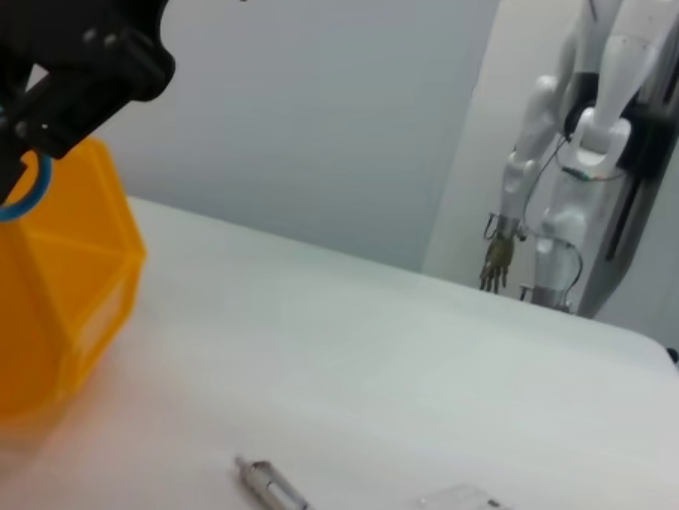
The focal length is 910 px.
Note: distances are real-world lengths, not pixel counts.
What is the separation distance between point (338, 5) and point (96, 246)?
1.418 feet

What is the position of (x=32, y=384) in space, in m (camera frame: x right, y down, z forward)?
(-0.141, 0.060, 0.417)

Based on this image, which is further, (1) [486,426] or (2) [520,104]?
(2) [520,104]

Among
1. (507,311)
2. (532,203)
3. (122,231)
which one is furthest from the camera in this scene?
(532,203)

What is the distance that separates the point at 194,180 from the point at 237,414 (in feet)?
1.448

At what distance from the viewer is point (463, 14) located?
87.3 centimetres

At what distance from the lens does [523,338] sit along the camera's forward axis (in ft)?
2.428

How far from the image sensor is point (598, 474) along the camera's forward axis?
543 mm

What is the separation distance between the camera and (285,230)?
924 mm

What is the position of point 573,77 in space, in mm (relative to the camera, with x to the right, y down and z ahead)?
(544, -415, 2169)

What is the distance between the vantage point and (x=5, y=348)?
410mm

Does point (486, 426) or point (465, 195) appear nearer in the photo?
point (486, 426)

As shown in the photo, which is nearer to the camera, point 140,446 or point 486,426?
point 140,446

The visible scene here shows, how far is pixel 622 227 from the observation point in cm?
203.6

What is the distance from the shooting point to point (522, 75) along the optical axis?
8.880ft

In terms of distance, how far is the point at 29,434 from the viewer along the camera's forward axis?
439 millimetres

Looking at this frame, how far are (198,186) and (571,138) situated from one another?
123.5 cm

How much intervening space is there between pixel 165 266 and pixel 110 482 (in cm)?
30.0

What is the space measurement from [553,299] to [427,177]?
1130mm

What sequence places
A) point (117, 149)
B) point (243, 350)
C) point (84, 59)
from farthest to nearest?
point (117, 149), point (243, 350), point (84, 59)

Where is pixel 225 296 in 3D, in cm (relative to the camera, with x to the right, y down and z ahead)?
(-8.4, 3.1, 67.1)

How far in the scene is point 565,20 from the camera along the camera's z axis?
266.9 centimetres

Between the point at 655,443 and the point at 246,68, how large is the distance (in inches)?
19.72
